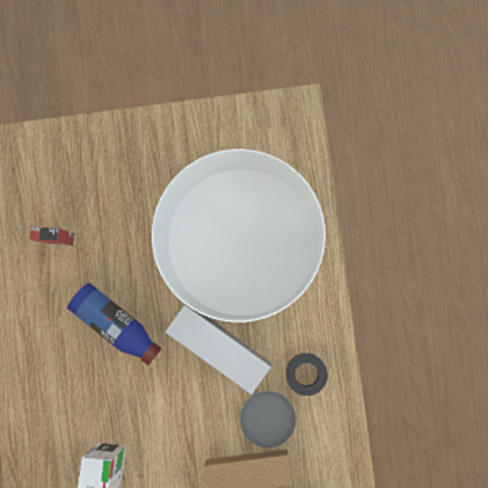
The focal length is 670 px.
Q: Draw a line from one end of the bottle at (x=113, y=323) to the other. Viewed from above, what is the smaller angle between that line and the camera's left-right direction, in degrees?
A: 38
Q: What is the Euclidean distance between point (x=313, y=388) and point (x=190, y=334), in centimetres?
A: 18.5
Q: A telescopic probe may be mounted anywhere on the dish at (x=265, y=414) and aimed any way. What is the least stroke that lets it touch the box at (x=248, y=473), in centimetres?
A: 0.6
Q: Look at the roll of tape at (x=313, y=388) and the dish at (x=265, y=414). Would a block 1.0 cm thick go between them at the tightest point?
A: Yes.
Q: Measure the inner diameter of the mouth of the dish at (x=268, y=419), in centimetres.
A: 7.4
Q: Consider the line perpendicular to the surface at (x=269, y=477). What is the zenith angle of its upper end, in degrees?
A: 0
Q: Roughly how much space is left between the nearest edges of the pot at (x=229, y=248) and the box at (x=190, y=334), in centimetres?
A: 0.6
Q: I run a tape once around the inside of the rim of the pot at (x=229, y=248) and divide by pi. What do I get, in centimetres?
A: 21.1
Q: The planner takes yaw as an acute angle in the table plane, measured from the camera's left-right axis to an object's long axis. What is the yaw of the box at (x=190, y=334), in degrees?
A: 36
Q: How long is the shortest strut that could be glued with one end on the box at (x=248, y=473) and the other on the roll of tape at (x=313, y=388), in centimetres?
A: 7.7
